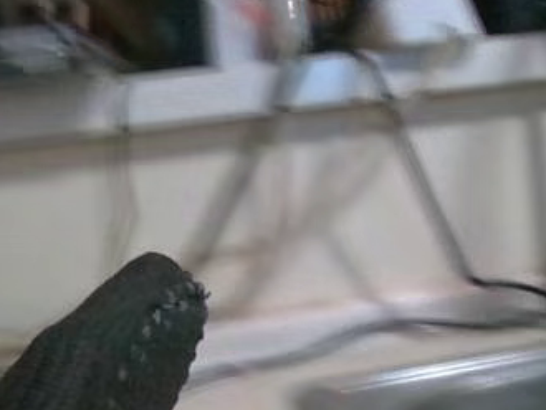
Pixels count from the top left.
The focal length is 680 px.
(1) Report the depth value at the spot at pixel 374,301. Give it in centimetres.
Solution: Roughly 57.0cm.
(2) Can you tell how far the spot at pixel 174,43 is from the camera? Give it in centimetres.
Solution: I'd estimate 57.6cm.
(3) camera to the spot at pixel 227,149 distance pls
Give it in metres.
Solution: The spot at pixel 227,149 sits about 0.549m away.
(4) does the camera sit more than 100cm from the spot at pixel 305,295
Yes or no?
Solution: No
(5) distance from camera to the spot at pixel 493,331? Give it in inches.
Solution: The depth is 21.3in.
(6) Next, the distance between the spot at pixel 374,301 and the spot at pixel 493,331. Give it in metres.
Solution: Around 0.104m, point to point.
